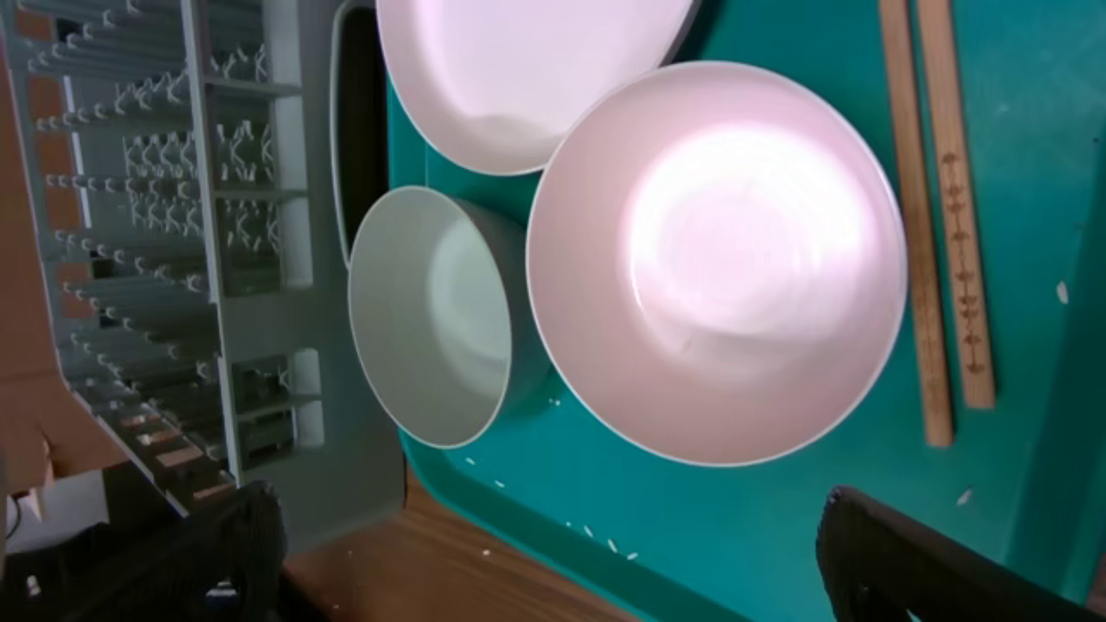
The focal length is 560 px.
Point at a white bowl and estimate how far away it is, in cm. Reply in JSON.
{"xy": [716, 247], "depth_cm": 20.6}
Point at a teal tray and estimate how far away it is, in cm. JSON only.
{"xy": [716, 526], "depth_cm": 22.7}
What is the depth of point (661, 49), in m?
0.206
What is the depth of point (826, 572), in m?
0.093
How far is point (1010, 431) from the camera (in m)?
0.161
